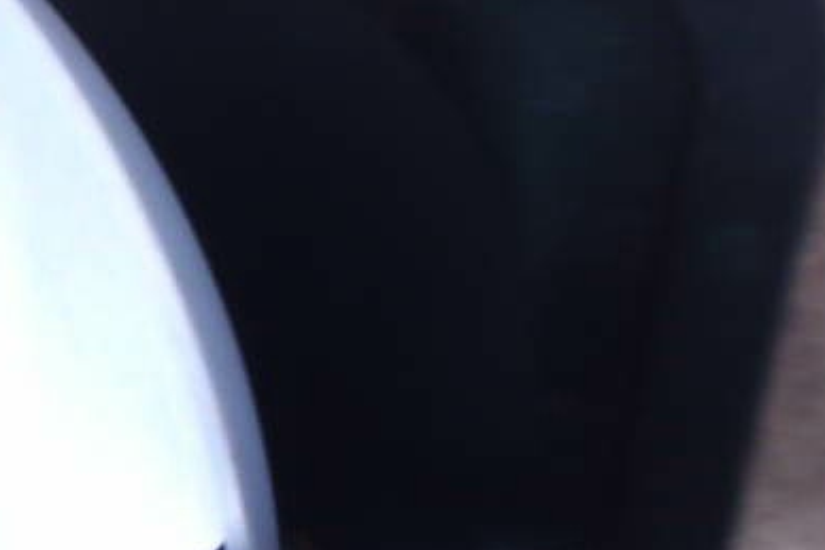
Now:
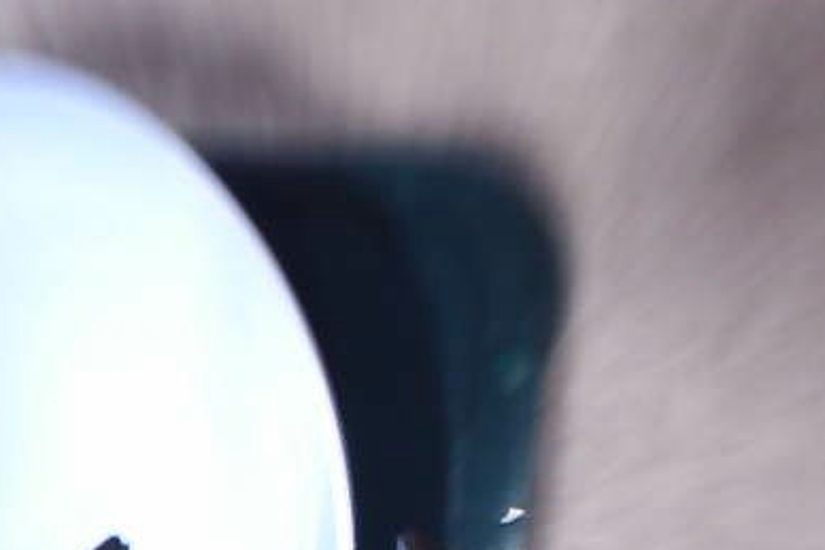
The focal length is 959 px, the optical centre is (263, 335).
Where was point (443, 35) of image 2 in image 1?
out of view
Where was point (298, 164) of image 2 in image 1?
out of view
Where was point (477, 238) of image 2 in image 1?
[667, 31]
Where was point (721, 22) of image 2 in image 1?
out of view
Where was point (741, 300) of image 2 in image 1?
out of view
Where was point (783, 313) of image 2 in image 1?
out of view
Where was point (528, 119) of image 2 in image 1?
out of view
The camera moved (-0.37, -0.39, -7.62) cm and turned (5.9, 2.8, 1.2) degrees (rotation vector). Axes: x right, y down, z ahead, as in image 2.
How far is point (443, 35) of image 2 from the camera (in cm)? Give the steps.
Match in image 1: out of view, so can't triangulate
Depth ≈ 18.6 cm
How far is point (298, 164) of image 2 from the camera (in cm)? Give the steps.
Match in image 1: out of view, so can't triangulate
Depth ≈ 20.2 cm
